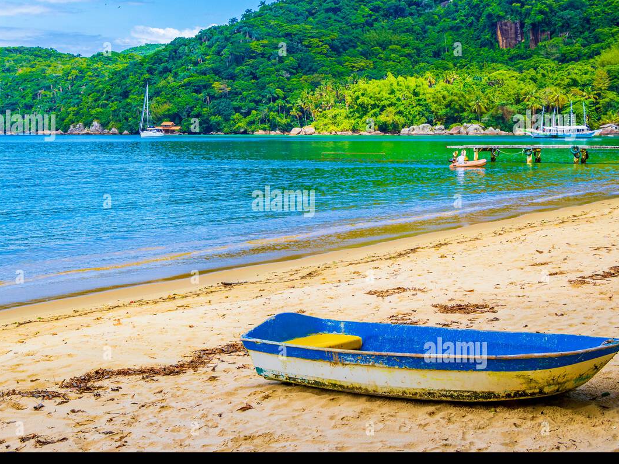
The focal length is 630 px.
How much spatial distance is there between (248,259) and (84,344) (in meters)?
9.08

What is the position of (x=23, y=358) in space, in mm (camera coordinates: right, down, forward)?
(-4241, 1881, 9231)

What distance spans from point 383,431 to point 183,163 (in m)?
70.8

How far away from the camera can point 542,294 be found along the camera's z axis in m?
11.2

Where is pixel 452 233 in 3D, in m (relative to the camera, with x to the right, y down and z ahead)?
(5.01, 0.06, 22.37)

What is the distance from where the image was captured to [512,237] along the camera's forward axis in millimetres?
18859

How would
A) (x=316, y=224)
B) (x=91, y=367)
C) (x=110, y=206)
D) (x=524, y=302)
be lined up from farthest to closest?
(x=110, y=206)
(x=316, y=224)
(x=524, y=302)
(x=91, y=367)

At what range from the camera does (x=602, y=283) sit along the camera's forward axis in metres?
11.5

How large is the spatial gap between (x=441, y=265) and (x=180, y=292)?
613 centimetres

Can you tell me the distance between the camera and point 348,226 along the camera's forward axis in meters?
25.4

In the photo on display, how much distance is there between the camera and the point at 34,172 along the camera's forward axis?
62222 mm

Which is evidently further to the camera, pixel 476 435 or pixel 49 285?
pixel 49 285

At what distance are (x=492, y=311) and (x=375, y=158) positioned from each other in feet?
222

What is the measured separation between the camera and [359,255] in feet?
61.0

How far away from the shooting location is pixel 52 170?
65.1m

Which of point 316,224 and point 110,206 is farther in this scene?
point 110,206

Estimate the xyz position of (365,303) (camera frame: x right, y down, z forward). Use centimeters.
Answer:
(101, 129, 1148)

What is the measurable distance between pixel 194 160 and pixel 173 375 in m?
72.3

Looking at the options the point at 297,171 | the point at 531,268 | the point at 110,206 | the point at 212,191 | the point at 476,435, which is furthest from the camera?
the point at 297,171

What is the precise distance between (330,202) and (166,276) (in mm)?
18321

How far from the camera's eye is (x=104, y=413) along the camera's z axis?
6.96 m

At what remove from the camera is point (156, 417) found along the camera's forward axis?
6860 millimetres

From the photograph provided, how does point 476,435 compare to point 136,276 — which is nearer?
point 476,435
